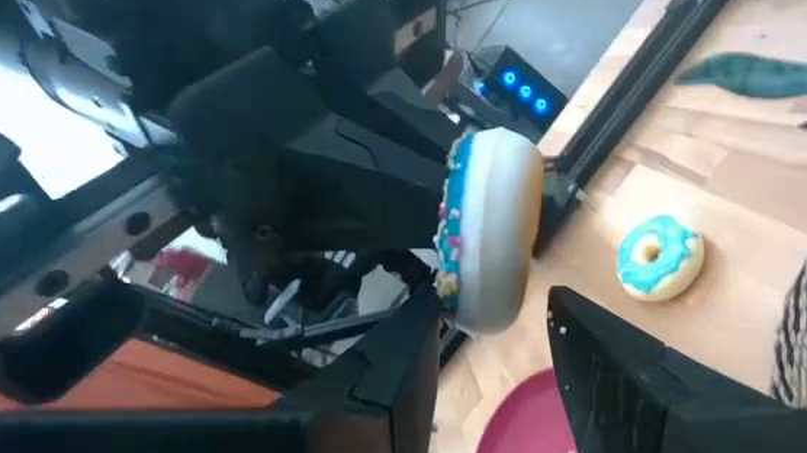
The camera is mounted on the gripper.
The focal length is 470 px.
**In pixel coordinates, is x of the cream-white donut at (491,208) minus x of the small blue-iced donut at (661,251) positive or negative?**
Negative

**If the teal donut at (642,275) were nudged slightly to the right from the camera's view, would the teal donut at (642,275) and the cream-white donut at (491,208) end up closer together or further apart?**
Further apart

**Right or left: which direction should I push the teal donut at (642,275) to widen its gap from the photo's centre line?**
Right

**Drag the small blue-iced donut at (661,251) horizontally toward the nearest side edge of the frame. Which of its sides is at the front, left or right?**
Right

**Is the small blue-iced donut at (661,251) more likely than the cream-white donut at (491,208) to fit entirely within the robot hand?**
No

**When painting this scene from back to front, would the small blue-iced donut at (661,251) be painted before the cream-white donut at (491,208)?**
Yes

